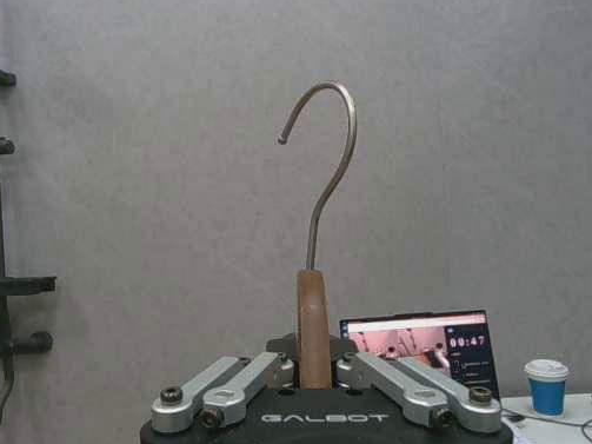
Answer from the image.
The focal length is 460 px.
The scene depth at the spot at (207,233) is 1.24 meters.
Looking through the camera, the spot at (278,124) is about 1.22 meters away.
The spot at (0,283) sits 1.11 meters from the camera.
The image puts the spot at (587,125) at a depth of 1.25 meters.
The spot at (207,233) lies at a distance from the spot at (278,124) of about 0.35 meters.
